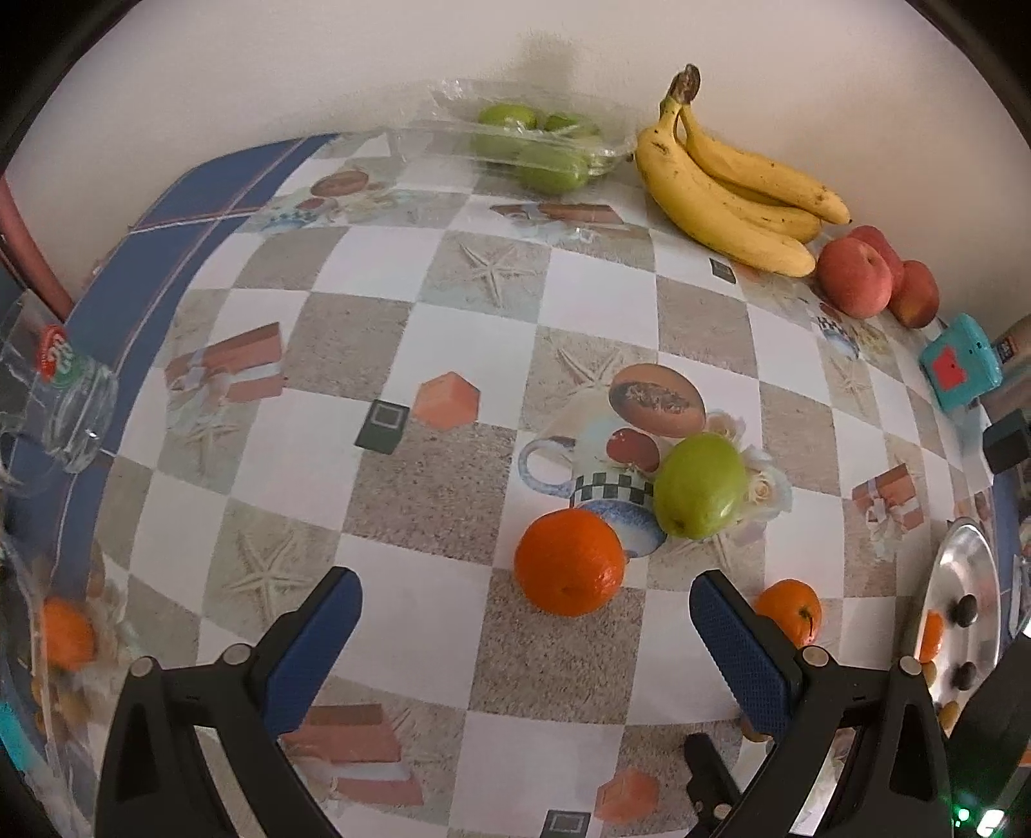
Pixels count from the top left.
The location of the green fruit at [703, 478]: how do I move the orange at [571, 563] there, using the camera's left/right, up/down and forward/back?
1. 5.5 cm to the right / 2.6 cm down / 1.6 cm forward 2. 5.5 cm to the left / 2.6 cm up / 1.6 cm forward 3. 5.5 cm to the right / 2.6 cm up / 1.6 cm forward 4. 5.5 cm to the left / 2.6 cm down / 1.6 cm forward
3
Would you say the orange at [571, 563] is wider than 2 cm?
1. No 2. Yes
2
